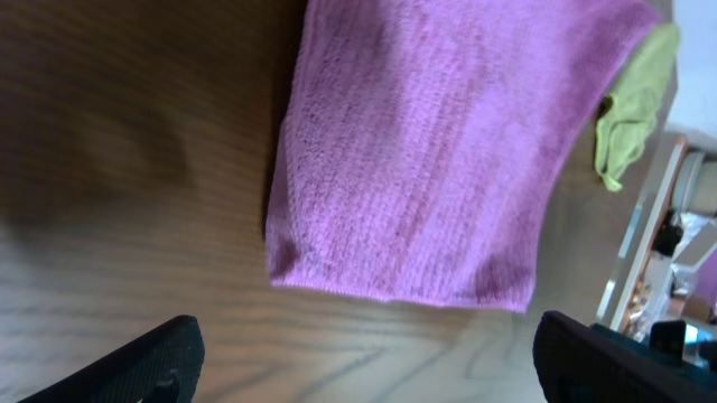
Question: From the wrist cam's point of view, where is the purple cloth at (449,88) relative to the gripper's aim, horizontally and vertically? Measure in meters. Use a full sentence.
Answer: Before approaching the purple cloth at (449,88), the arm must first move 0.053 meters right and 0.038 meters up.

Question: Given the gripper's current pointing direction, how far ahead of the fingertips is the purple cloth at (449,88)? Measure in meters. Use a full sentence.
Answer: The approach-axis offset between the TCP and the purple cloth at (449,88) is 0.152 meters.

